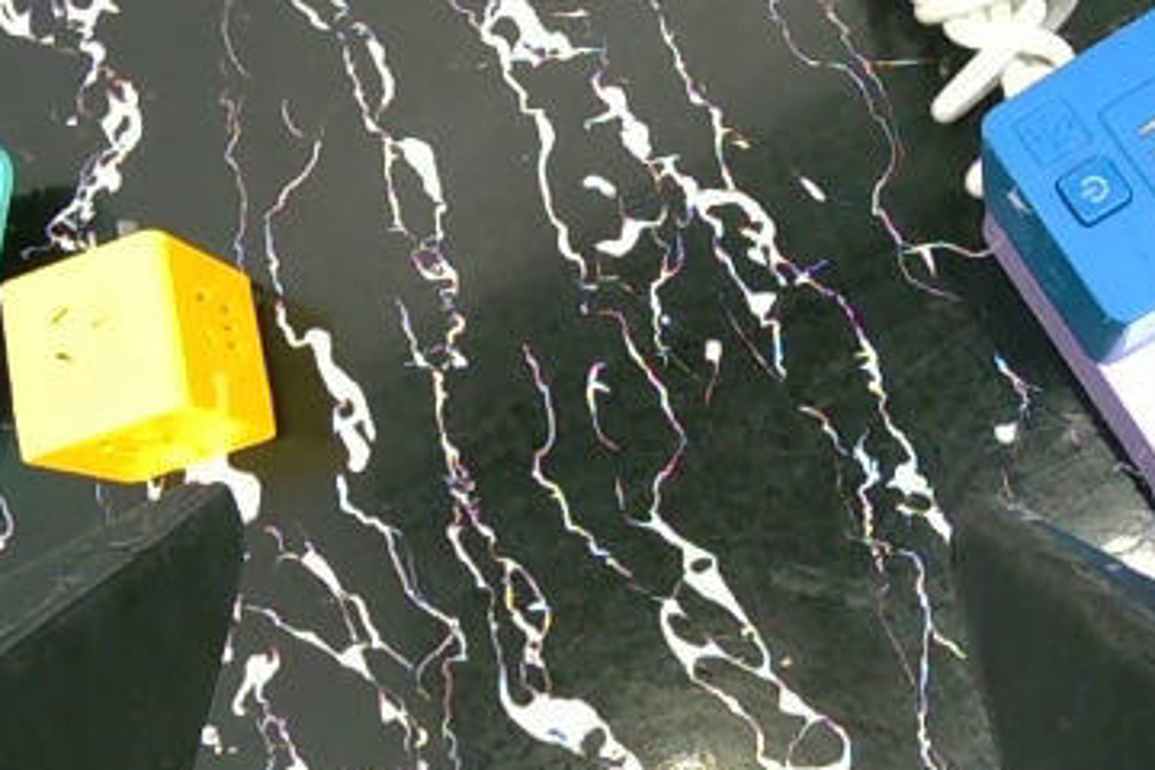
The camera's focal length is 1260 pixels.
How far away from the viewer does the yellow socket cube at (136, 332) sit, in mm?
approximately 375 mm

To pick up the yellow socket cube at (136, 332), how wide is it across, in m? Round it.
approximately 0.08 m

